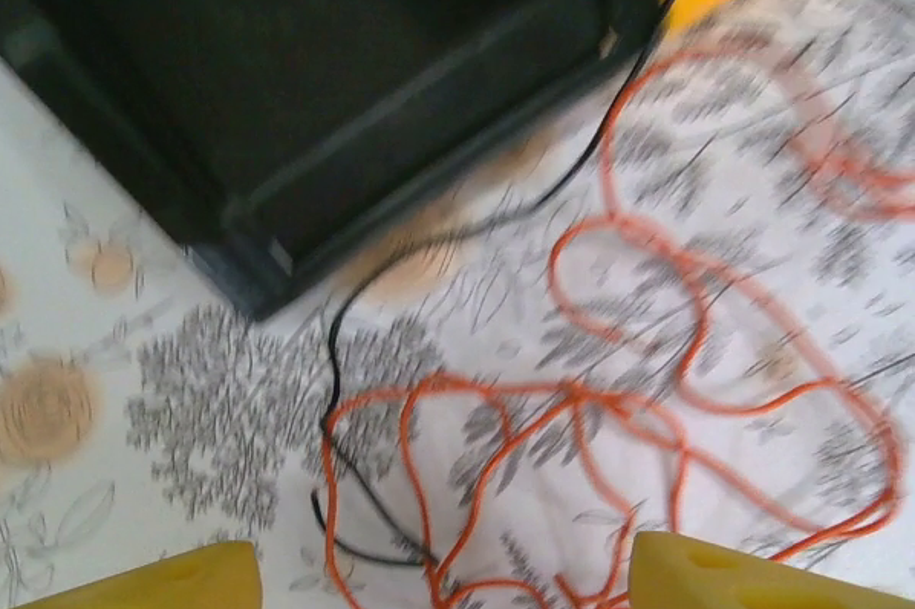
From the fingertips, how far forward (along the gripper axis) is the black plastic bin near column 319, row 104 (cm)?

11.2 cm ahead.

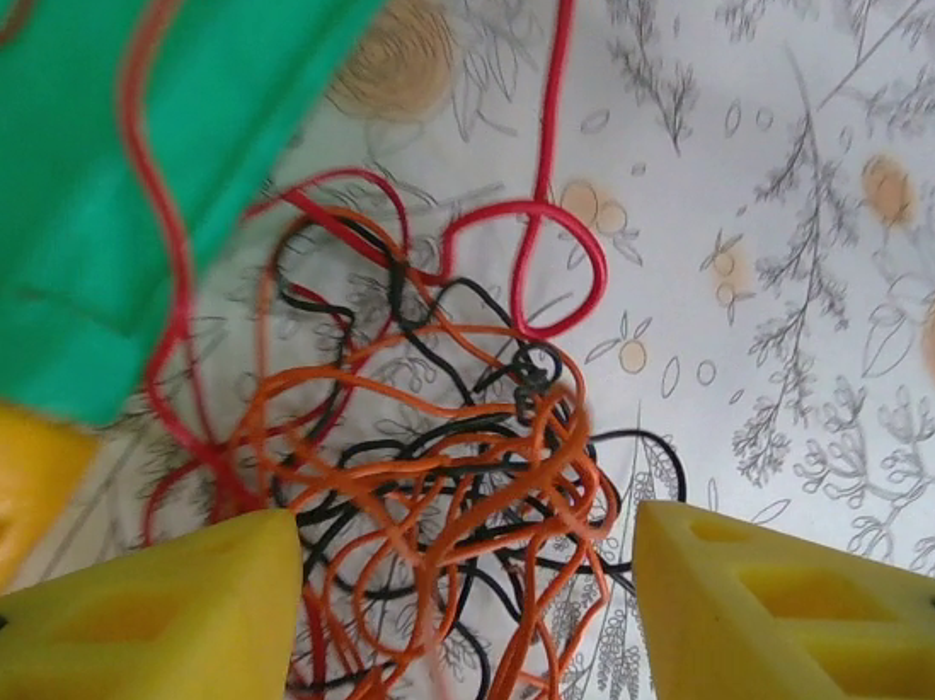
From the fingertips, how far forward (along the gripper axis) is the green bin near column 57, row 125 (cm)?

7.4 cm ahead.

